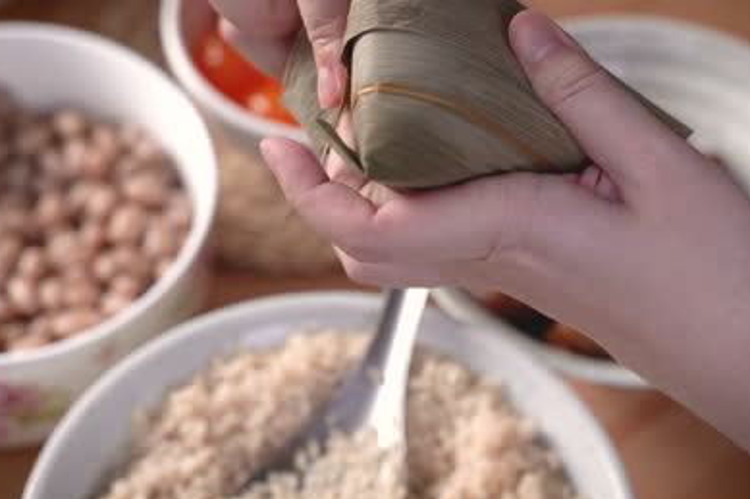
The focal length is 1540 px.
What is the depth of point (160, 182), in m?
0.56
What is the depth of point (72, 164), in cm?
56.8
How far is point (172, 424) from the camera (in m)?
0.47
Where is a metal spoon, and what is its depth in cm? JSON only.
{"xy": [367, 386], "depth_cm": 47.5}
